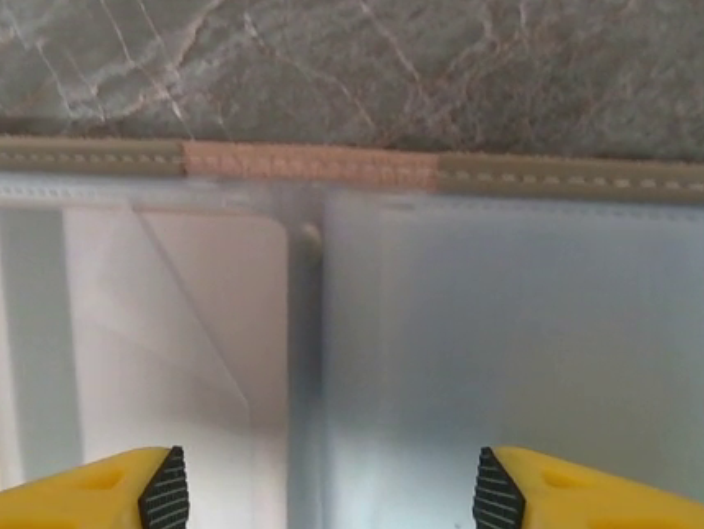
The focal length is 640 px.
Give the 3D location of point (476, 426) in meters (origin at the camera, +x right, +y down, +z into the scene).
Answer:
(0.020, 0.026, 0.105)

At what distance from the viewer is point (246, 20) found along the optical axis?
0.102 meters

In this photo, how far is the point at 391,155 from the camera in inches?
4.03

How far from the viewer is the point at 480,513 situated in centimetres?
9.5

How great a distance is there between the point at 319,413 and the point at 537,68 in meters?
0.065

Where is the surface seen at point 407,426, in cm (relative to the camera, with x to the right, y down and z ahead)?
(0.9, 2.6, 10.7)

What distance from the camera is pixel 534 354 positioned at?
102mm

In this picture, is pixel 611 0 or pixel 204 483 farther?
pixel 204 483

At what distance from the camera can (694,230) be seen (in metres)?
0.096

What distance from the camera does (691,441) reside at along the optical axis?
10.4cm

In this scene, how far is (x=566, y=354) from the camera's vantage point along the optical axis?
0.101 metres

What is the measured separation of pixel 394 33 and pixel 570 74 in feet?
0.088

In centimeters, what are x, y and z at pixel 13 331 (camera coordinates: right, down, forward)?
(-6.0, 1.2, 11.2)

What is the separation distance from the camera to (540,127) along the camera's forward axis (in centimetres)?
9.7

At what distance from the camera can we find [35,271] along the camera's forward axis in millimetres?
108

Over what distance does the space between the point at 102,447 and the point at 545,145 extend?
3.59 inches

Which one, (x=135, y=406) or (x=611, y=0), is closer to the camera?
(x=611, y=0)

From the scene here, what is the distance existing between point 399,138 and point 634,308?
0.145 feet

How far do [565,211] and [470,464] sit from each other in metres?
0.043
